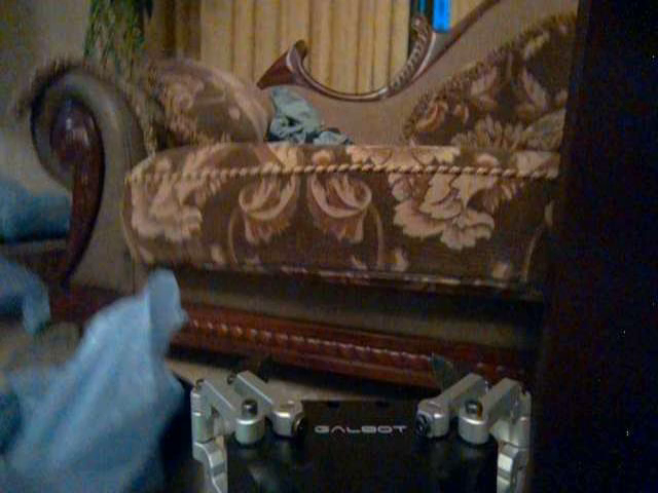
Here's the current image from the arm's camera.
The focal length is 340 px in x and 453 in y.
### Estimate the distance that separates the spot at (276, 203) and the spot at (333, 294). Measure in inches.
8.3

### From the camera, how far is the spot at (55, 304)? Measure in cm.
94.5

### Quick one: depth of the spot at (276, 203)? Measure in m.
0.707

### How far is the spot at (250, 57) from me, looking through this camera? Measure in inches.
94.1

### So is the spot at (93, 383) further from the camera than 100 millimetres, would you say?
Yes.

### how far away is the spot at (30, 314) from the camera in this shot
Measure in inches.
42.6

